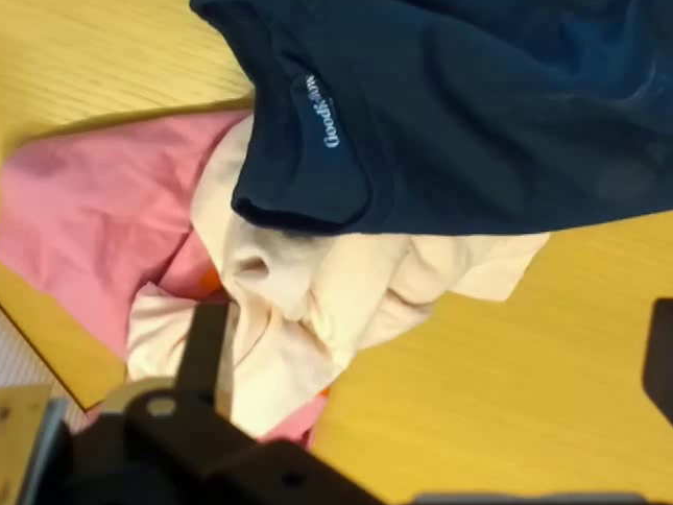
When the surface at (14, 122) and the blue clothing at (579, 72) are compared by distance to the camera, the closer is the blue clothing at (579, 72).
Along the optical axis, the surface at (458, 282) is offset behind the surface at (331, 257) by 2.9 inches.
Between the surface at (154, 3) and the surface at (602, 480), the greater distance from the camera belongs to the surface at (602, 480).
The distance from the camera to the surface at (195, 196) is 15.8 inches.
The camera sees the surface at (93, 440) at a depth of 4.4 inches.
